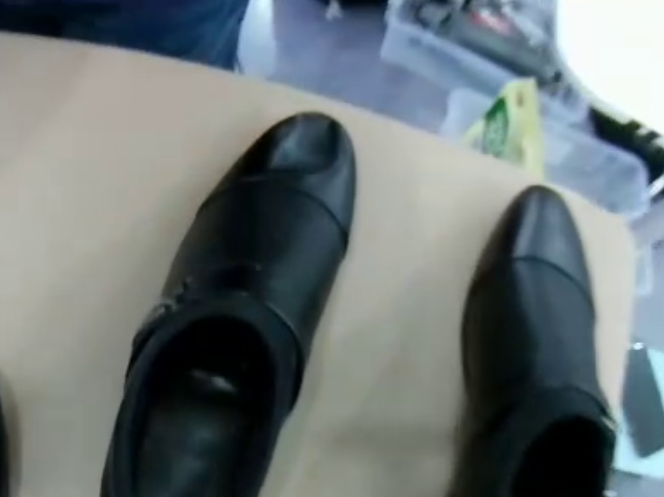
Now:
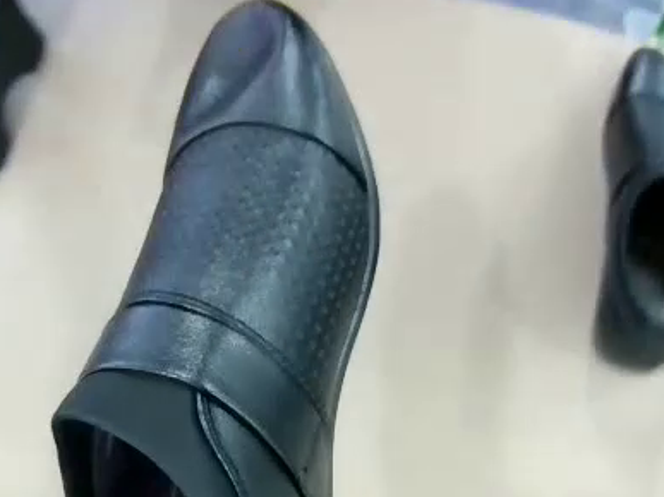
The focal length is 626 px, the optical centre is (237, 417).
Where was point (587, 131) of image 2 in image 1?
[444, 298]
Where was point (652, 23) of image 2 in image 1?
[482, 106]
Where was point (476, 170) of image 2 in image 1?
hidden
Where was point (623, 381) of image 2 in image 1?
out of view
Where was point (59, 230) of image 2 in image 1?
out of view
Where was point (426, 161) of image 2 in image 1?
hidden
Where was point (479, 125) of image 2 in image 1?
hidden
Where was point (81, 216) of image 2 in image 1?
out of view
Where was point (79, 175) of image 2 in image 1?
out of view
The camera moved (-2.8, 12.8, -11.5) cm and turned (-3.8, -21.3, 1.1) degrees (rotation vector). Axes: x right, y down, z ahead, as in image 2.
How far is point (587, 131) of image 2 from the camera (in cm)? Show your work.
In image 1: (444, 298)
Lens distortion: too large to triangulate
Depth ~ 40.3 cm
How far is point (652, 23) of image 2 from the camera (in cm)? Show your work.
In image 1: (482, 106)
Lens distortion: too large to triangulate
Depth ~ 103.0 cm
